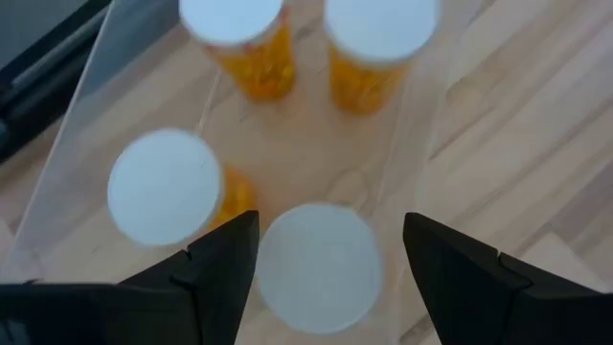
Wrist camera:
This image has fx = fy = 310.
Query: In the camera view, which side of the white cap at <165, 191>, left or right, faces away from the gripper?
Result: Left
Query: Which side of centre would the white cap at <165, 191> appear on in a copy of this photo wrongly mirrored left-to-right twice, right or left?
Result: Left
